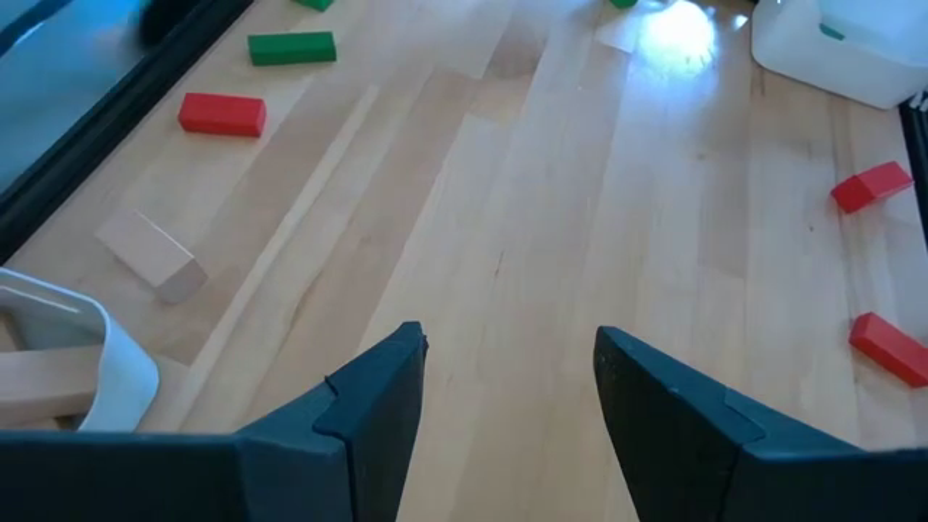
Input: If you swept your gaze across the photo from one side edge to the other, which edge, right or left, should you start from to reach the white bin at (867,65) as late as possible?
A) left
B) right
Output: A
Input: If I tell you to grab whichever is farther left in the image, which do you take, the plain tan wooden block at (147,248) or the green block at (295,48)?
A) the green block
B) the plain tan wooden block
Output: B
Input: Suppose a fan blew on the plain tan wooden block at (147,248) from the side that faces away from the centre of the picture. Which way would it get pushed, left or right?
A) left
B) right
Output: B
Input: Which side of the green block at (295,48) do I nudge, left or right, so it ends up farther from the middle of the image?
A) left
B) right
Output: B
